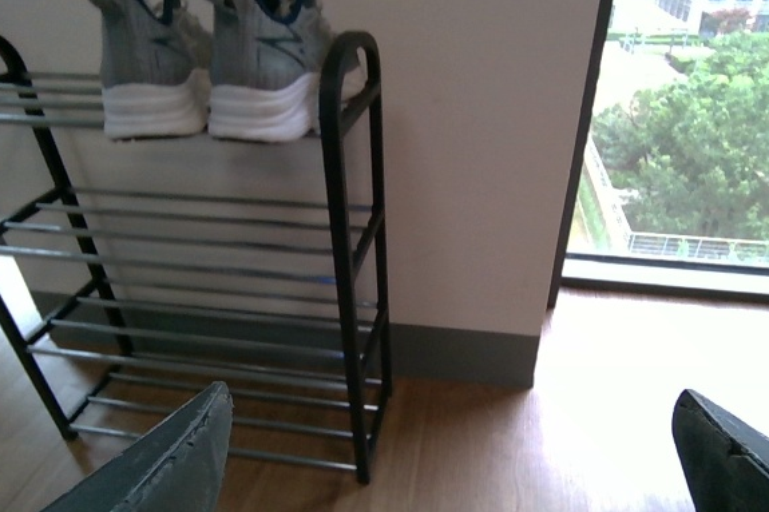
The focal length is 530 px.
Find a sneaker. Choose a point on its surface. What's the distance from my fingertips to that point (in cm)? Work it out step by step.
Where the fingertips would meet: at (451, 402), depth ≈ 10.0 cm
Sneaker: at (155, 82), depth ≈ 47.2 cm
Ahead = object depth − fingertip depth = 47.2 − 10.0 = 37.2 cm
Right of the fingertips ≈ -23.5 cm
Down from the fingertips ≈ -20.2 cm
Total distance = √(ahead² + right² + down²) = √(37.2² + (-23.5)² + (-20.2)²) = 48.4 cm
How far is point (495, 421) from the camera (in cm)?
84.8
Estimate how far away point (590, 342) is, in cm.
101.4
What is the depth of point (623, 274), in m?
1.161
